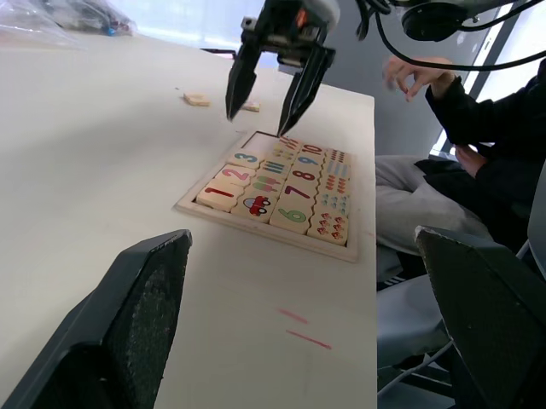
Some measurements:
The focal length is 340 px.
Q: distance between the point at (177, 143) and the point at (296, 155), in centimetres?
I get 12 cm.
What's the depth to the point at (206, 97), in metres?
The point at (206, 97) sits about 0.46 m away.
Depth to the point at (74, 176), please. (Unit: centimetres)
Roughly 24 cm.
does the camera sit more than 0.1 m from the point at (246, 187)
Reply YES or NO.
YES.
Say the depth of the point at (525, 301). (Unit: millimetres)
Somewhere near 61 mm.
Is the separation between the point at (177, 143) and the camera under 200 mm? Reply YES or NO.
NO.
